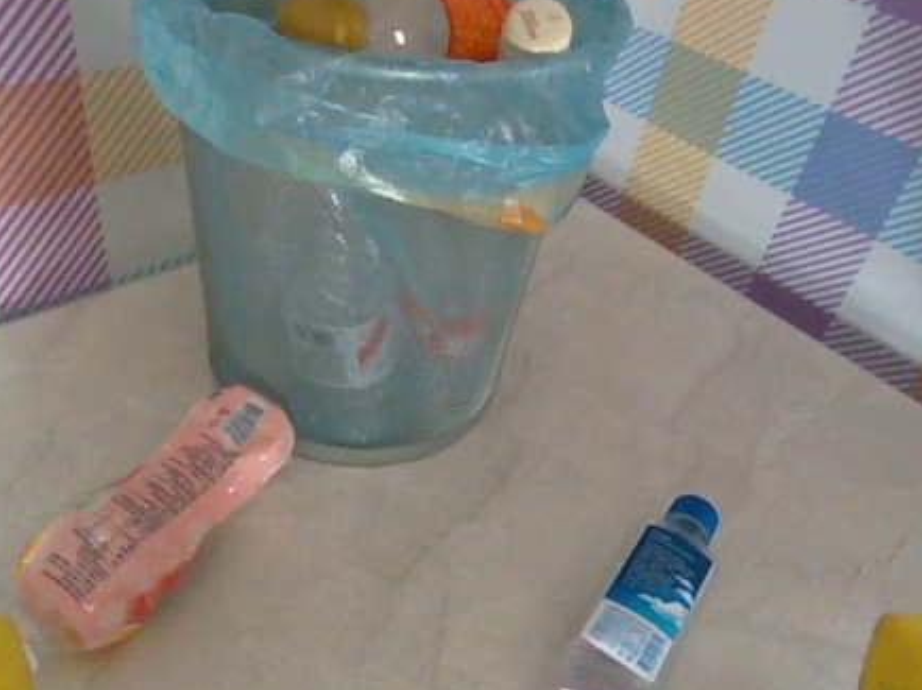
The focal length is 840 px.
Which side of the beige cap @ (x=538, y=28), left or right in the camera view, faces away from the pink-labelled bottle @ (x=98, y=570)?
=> right
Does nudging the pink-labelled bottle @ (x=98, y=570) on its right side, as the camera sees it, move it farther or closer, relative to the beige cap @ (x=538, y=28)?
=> farther
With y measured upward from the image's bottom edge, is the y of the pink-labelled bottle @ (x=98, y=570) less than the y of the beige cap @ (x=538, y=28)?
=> yes
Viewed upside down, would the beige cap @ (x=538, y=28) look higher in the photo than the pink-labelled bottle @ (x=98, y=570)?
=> no
